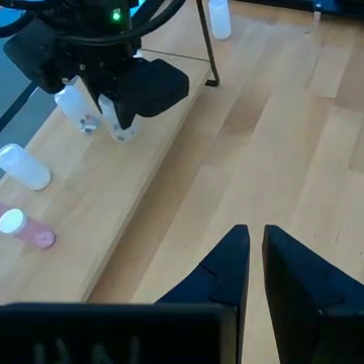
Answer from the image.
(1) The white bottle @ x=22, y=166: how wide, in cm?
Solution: approximately 3.3cm
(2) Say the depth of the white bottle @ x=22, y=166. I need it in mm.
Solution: approximately 383mm
